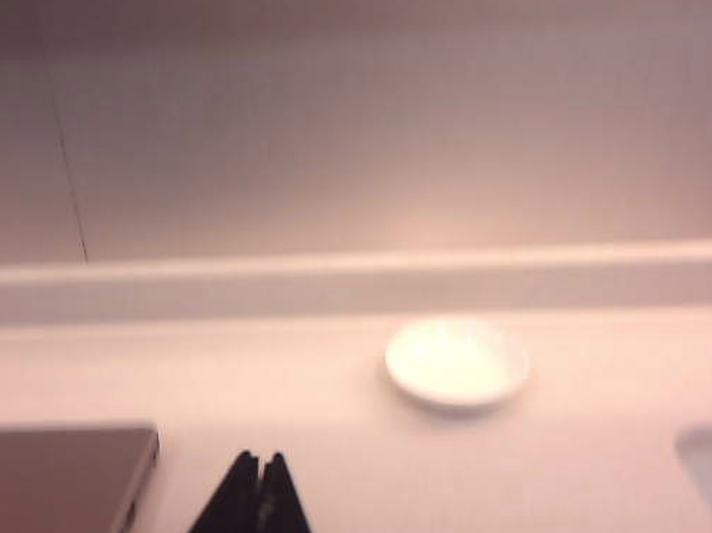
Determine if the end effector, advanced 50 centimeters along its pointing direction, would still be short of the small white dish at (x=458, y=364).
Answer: No
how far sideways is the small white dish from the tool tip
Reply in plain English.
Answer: That's 10.4 centimeters to the right.
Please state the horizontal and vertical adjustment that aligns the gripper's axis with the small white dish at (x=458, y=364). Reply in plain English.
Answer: You'd move 10.4 centimeters to the right and 26.2 centimeters down.
